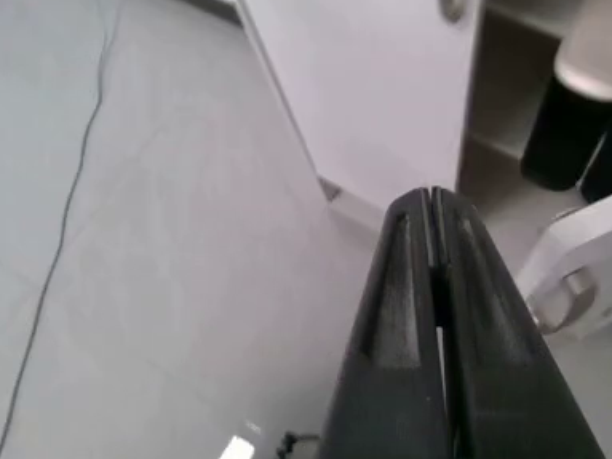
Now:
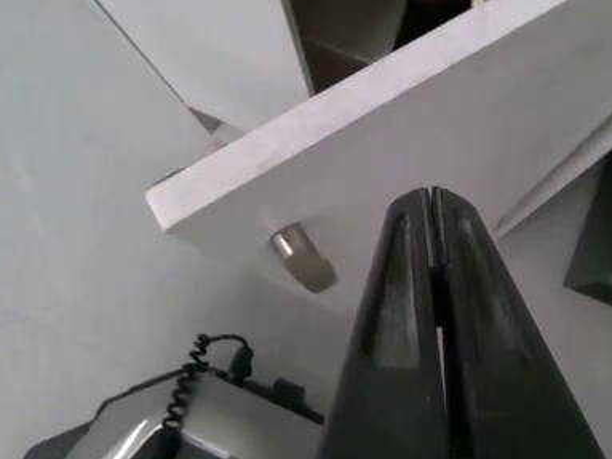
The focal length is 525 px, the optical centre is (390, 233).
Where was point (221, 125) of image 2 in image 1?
[340, 193]
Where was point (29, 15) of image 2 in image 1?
[187, 89]
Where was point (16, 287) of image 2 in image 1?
[137, 325]
